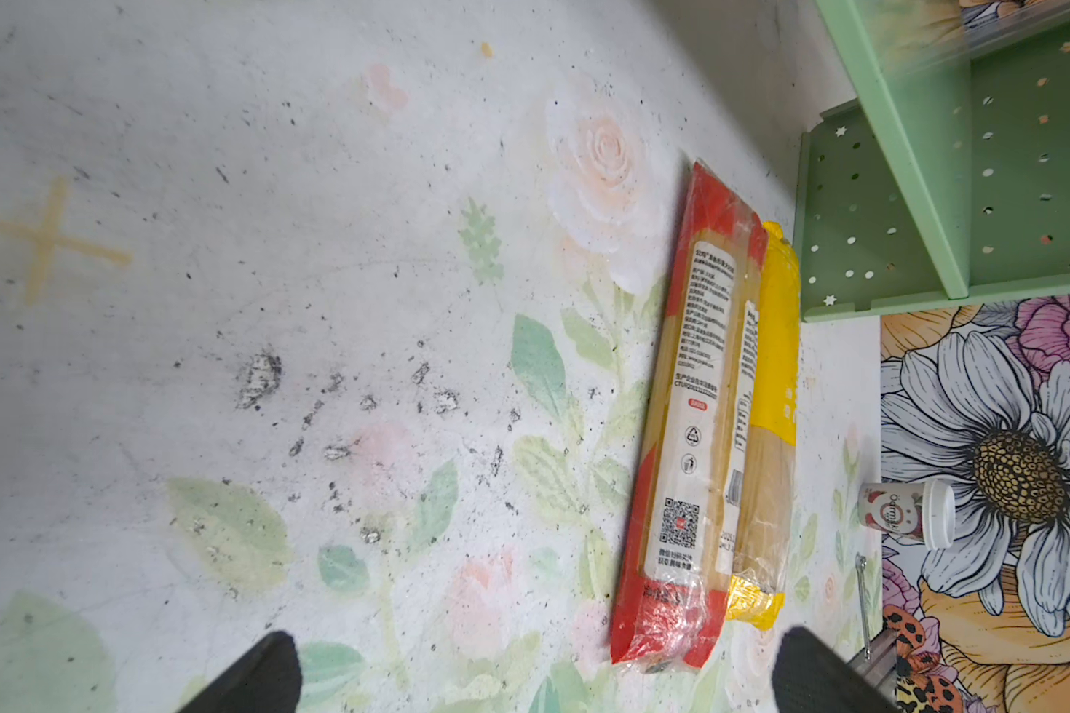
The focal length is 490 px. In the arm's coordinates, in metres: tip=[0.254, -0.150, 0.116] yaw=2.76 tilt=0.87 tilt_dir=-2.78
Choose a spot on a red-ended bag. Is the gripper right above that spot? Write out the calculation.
Red-ended bag: at (690, 428)
Where the gripper would land: (333, 555)
Offset right in the image: about 0.190 m
Offset up in the image: about 0.041 m
Image right, in the arm's axes = (cos(yaw), sin(yaw)) = (cos(2.76), sin(2.76)) = (-0.928, 0.372)
Image up, in the arm's axes = (-sin(yaw), cos(yaw)) = (-0.372, -0.928)
Move = offset right * image right + offset up * image up = 0.190 * (-0.928, 0.372) + 0.041 * (-0.372, -0.928) = (-0.192, 0.033) m
Target = tip + move = (0.254, -0.150) + (-0.192, 0.033) = (0.062, -0.117) m
Distance to move = sqrt((-0.192)^2 + 0.033^2) = 0.195 m
Lined up (within 0.02 m)? 0.195 >= 0.02, so no
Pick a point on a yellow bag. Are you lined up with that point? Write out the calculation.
Yellow bag: at (774, 414)
Where the gripper would land: (333, 555)
Offset right in the image: about 0.295 m
Offset up in the image: about 0.049 m
Image right, in the arm's axes = (cos(yaw), sin(yaw)) = (cos(2.76), sin(2.76)) = (-0.928, 0.372)
Image up, in the arm's axes = (-sin(yaw), cos(yaw)) = (-0.372, -0.928)
Move = offset right * image right + offset up * image up = 0.295 * (-0.928, 0.372) + 0.049 * (-0.372, -0.928) = (-0.292, 0.064) m
Target = tip + move = (0.254, -0.150) + (-0.292, 0.064) = (-0.038, -0.086) m
Distance to move = sqrt((-0.292)^2 + 0.064^2) = 0.299 m
Lined up (within 0.02 m)? 0.299 >= 0.02, so no
